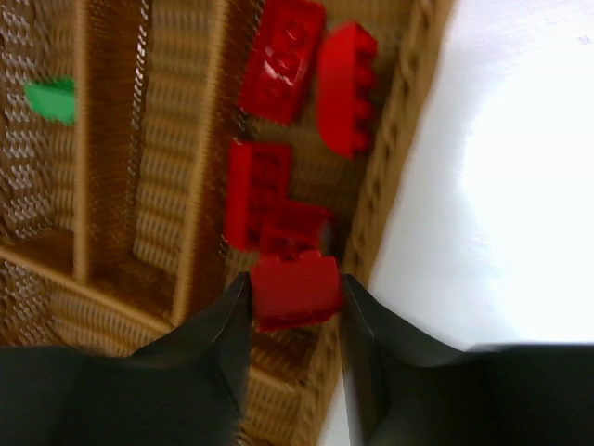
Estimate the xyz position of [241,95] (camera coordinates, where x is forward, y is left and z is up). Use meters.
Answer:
(0.206, 0.035, 0.075)

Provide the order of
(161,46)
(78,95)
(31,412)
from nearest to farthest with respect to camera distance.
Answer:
1. (31,412)
2. (78,95)
3. (161,46)

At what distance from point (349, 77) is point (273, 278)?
104 mm

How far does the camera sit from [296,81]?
197 mm

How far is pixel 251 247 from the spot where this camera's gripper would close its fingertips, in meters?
0.08

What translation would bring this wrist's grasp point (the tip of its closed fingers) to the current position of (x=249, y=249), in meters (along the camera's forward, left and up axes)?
(0.072, 0.030, 0.008)

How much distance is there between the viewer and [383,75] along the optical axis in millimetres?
201

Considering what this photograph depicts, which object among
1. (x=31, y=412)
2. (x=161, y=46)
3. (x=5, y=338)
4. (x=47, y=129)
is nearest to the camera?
(x=31, y=412)

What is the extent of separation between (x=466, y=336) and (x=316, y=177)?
0.14m

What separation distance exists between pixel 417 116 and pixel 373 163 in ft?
0.09

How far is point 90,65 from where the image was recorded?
21.3cm

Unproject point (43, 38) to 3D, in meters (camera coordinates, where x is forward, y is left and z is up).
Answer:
(0.267, 0.193, 0.140)

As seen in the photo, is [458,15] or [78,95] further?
[78,95]

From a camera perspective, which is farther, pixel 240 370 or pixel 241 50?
pixel 241 50

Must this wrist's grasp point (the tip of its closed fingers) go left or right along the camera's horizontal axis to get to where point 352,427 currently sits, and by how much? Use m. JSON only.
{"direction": "right", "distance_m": 0.017}

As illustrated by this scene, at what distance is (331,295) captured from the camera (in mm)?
133

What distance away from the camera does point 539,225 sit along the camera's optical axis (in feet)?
0.65

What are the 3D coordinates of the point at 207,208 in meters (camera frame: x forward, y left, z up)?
(0.215, 0.057, 0.011)

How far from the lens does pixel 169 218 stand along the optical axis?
274 mm

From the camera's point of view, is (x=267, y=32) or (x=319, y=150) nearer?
(x=267, y=32)

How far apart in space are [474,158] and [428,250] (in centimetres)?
5.9

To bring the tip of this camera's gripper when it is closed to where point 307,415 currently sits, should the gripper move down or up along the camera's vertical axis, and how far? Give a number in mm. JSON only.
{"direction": "down", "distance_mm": 87}

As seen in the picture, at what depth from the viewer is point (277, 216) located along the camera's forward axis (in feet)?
0.69

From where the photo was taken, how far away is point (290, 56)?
196mm

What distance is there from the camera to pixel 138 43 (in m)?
0.24

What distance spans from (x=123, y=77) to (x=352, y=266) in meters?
0.19

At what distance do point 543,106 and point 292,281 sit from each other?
0.16 meters
